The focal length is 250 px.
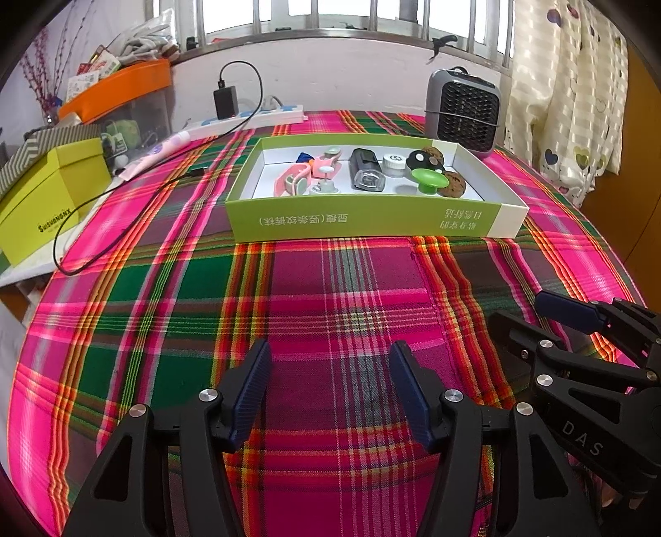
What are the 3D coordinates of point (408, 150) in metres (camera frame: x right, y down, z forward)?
(0.093, -0.154, 0.263)

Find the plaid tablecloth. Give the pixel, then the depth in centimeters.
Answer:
[331, 289], 15.2 centimeters

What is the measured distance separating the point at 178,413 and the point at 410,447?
0.096m

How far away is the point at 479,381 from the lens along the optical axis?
11.1cm

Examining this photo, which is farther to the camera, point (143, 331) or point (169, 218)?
point (169, 218)

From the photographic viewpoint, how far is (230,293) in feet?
0.494

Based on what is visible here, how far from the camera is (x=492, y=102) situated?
0.238 m

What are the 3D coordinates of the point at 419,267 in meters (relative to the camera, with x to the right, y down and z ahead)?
(0.060, -0.009, 0.164)

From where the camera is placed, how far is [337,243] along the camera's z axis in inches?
7.01

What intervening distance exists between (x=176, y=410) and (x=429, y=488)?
107 mm

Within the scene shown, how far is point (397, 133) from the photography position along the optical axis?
0.371 m

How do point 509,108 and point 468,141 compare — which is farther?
point 509,108

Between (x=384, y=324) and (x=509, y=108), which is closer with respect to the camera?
(x=384, y=324)

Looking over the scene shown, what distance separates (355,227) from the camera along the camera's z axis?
0.174 m

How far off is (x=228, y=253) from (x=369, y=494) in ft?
0.560

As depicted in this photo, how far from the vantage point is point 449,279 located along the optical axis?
15.6 centimetres

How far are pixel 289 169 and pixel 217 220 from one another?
82 mm

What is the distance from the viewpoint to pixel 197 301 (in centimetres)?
14.6
